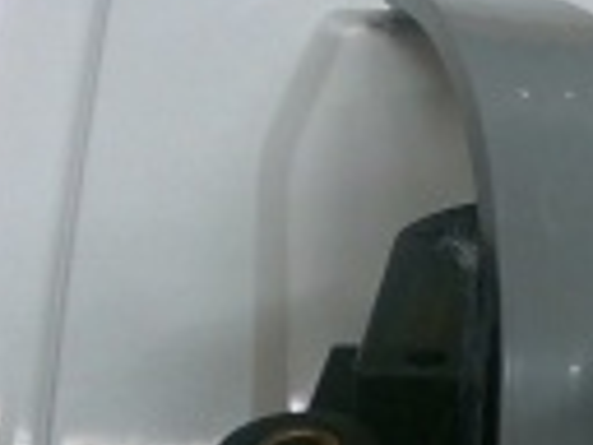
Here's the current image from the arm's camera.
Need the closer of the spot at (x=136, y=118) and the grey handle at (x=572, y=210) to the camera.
the grey handle at (x=572, y=210)
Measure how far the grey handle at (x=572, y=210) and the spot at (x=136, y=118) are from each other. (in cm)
roughly 11.9cm
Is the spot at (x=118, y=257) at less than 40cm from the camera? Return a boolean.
true
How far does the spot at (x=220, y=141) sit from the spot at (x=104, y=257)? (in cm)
roughly 3.0cm
